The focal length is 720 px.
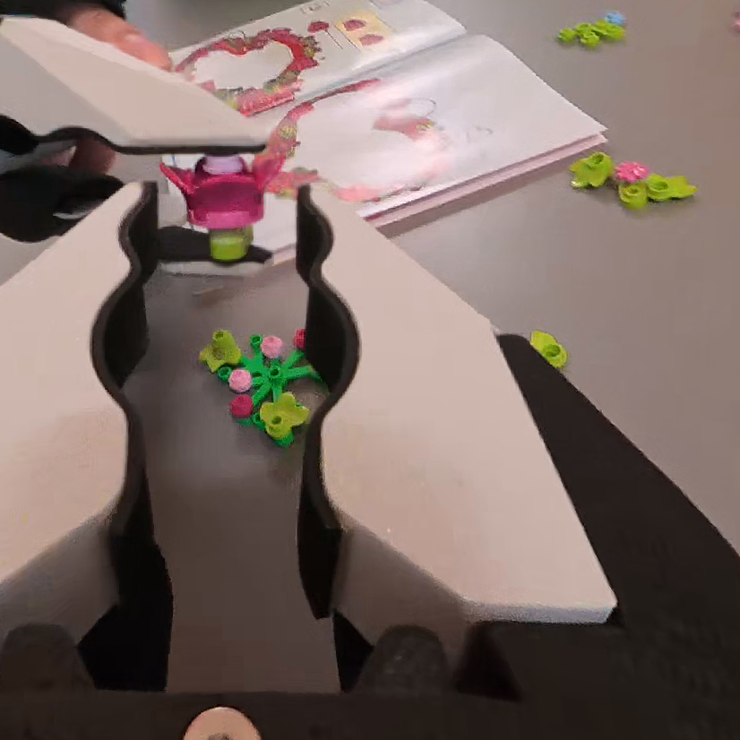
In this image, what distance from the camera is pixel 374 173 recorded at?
11.73 inches

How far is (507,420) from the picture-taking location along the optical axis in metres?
0.088

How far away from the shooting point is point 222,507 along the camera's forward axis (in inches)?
8.33

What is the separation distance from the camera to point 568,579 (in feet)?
0.243

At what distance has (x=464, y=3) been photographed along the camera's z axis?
396 mm

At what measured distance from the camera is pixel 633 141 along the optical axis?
11.25 inches

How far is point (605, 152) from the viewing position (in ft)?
0.938

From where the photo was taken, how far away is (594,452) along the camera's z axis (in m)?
0.086

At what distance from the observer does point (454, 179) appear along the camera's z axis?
0.935 ft

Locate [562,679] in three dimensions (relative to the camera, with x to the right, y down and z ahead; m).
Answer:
(0.014, 0.023, 0.067)
